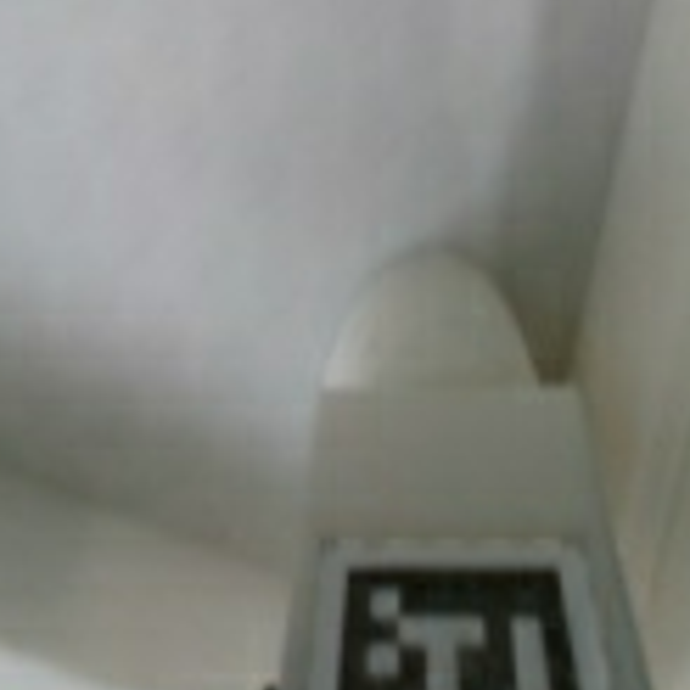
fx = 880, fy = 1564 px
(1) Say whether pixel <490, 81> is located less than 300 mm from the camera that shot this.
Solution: yep
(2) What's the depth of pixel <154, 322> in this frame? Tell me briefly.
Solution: Approximately 128 mm.
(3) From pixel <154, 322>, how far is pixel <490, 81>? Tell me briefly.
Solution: I'd say 52 mm.
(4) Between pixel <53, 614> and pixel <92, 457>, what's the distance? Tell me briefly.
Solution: Best guess: 13 mm.
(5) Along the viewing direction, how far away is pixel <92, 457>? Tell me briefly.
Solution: Looks like 132 mm.
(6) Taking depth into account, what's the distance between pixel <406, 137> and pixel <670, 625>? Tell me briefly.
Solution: Estimated: 51 mm.
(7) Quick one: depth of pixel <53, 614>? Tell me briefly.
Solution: I'd estimate 127 mm.
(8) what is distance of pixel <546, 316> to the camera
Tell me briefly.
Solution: It's 130 mm away.
